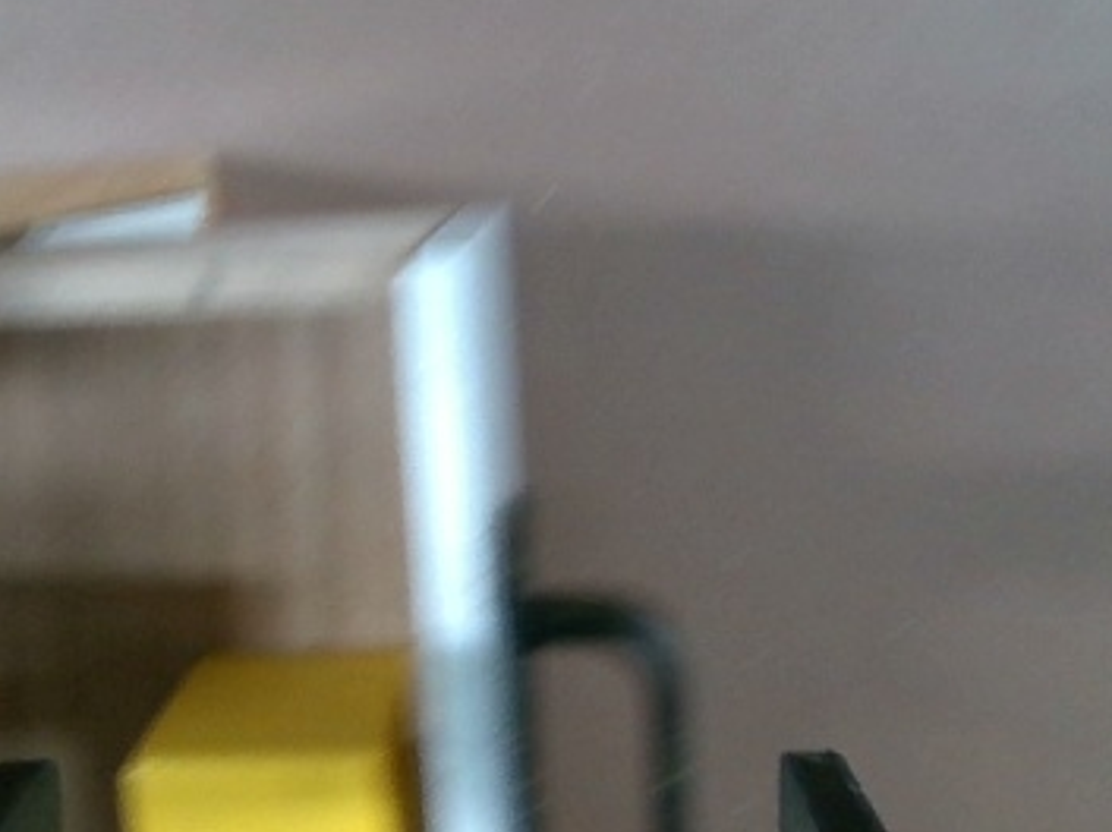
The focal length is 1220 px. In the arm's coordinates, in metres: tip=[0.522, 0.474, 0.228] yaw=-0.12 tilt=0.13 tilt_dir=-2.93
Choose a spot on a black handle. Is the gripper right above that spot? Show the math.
Black handle: pixel (672, 817)
Spot straight below the gripper: (477, 620)
Gap right in the image ≈ 0.036 m
Gap up in the image ≈ -0.067 m
Image right, in the arm's axes = (cos(yaw), sin(yaw)) = (cos(-0.12), sin(-0.12)) = (0.993, -0.120)
Image up, in the arm's axes = (-sin(yaw), cos(yaw)) = (0.120, 0.993)
Move = gap right × image right + gap up × image up = 0.036 × (0.993, -0.120) + (-0.067) × (0.120, 0.993) = (0.028, -0.071) m
Target = tip + move = (0.522, 0.474) + (0.028, -0.071) = (0.550, 0.403) m
Distance to move = √(0.028² + (-0.071)²) = 0.076 m
Lined up (within 0.02 m)? 0.076 ≥ 0.02, so no
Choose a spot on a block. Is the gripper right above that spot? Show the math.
Block: pixel (266, 827)
Spot straight below the gripper: (477, 620)
Gap right in the image ≈ -0.044 m
Gap up in the image ≈ -0.049 m
Image right, in the arm's axes = (cos(yaw), sin(yaw)) = (cos(-0.12), sin(-0.12)) = (0.993, -0.120)
Image up, in the arm's axes = (-sin(yaw), cos(yaw)) = (0.120, 0.993)
Move = gap right × image right + gap up × image up = -0.044 × (0.993, -0.120) + (-0.049) × (0.120, 0.993) = (-0.050, -0.043) m
Target = tip + move = (0.522, 0.474) + (-0.050, -0.043) = (0.472, 0.431) m
Distance to move = √((-0.050)² + (-0.043)²) = 0.066 m
Lined up (within 0.02 m)? 0.066 ≥ 0.02, so no
